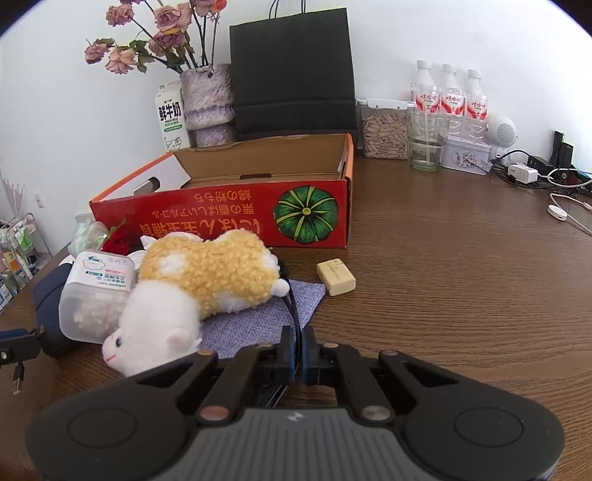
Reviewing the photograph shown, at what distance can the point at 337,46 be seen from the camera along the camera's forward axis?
0.384m

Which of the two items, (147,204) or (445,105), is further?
(445,105)

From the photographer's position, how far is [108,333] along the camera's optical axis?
0.549 feet

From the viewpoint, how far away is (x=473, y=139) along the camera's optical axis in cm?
44.9

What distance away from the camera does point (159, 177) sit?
16.25 inches

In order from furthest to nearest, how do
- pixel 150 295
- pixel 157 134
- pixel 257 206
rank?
pixel 157 134, pixel 257 206, pixel 150 295

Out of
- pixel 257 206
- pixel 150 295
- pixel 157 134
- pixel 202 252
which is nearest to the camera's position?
pixel 150 295

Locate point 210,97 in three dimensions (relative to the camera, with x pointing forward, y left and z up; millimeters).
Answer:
(490, 186, 367)

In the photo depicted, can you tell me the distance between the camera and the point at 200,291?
163 mm

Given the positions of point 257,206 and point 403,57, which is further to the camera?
point 403,57

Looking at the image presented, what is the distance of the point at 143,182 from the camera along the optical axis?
0.375m

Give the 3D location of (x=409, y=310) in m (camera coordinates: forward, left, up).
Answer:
(0.192, -0.084, -0.032)

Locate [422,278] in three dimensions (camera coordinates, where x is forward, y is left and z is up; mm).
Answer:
(219, -108, -9)

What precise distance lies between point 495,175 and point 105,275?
64.6 cm

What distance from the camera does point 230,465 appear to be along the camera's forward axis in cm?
3.9

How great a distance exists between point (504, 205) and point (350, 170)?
28.2cm

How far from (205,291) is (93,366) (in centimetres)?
12.6

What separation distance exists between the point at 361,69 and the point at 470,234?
467mm

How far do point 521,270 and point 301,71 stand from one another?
49.8 centimetres

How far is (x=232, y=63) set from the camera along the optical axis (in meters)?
0.446

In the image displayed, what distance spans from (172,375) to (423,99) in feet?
2.021

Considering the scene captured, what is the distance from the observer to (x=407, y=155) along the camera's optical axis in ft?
1.639
